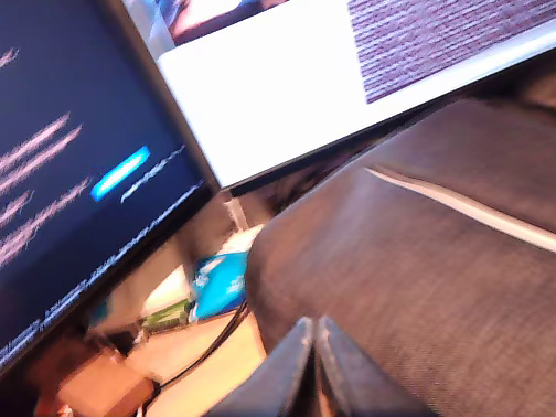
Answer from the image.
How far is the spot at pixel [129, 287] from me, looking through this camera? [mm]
524mm from the camera.

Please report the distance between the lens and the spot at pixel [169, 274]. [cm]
It's 55.0cm away.

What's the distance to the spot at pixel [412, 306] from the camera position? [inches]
Close to 10.9in.

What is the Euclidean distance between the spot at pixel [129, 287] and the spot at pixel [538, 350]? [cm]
Somewhere around 40.6cm.

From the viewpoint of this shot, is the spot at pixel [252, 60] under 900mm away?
Yes.

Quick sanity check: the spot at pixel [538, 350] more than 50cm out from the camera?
No.

